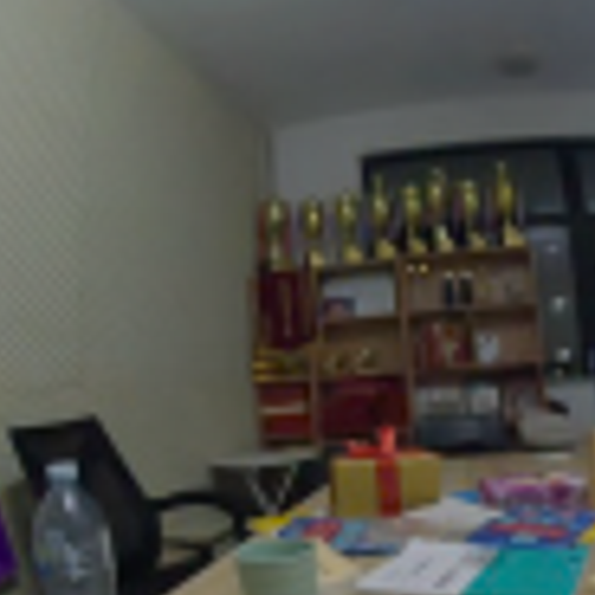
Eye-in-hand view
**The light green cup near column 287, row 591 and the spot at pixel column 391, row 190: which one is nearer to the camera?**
The light green cup near column 287, row 591

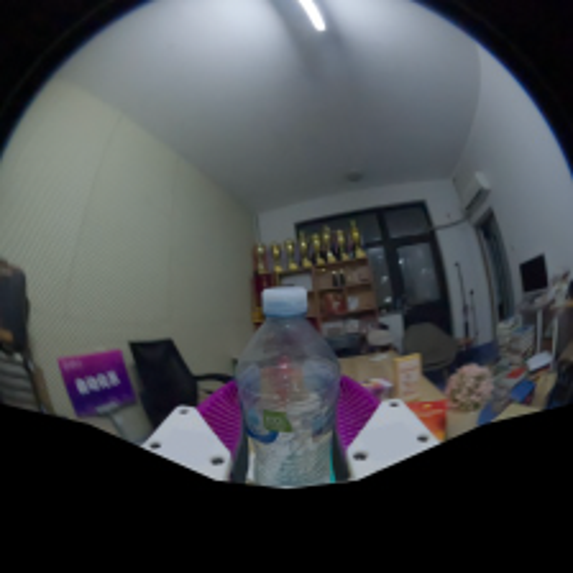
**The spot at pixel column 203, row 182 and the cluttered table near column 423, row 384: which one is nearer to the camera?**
The cluttered table near column 423, row 384

